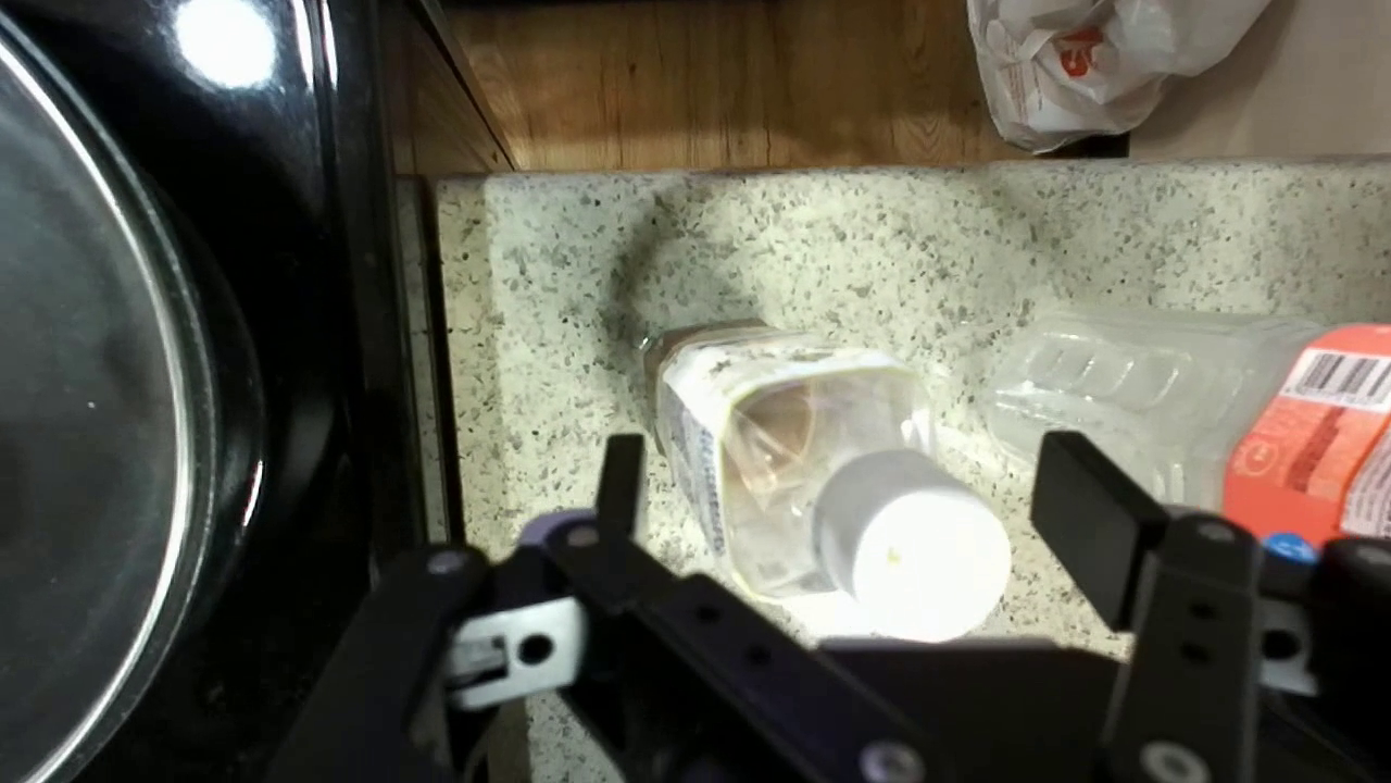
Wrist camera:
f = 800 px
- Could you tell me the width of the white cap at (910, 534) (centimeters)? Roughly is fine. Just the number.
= 4
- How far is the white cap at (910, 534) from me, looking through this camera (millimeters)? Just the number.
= 139
